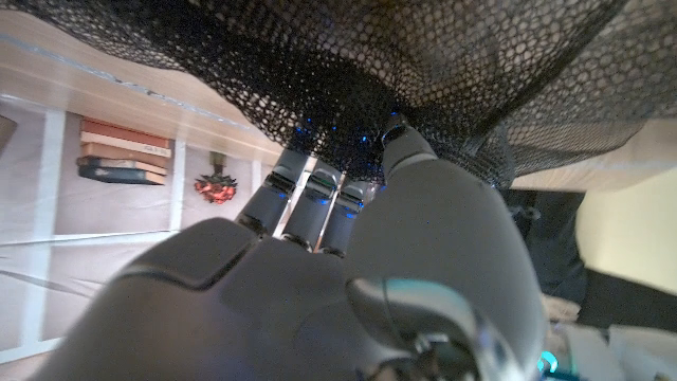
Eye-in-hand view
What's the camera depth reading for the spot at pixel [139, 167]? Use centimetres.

The depth is 44.1 centimeters.

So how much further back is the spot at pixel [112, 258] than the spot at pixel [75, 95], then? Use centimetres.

The spot at pixel [112, 258] sits 12.8 centimeters further back.

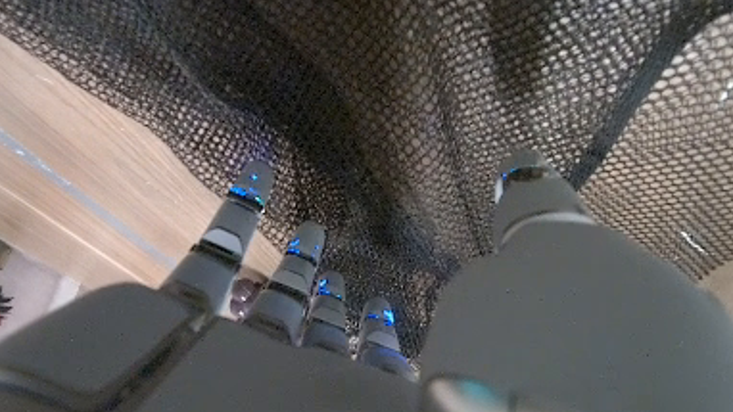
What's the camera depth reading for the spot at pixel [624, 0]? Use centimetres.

The depth is 13.1 centimeters.

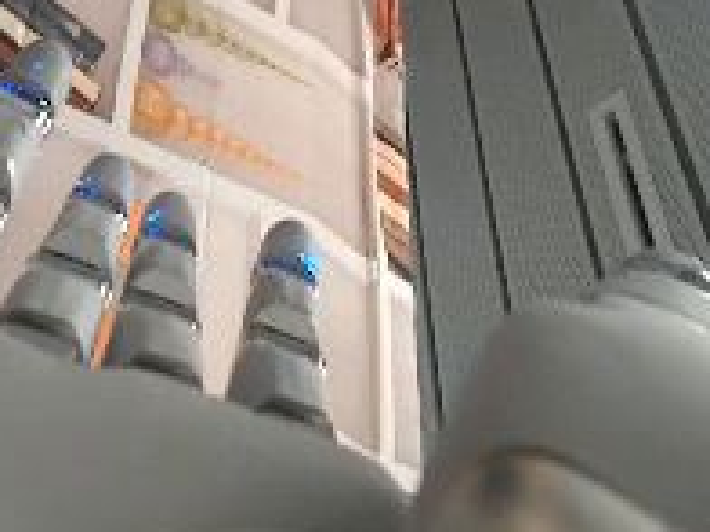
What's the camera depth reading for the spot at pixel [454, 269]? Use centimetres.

The depth is 181.1 centimeters.

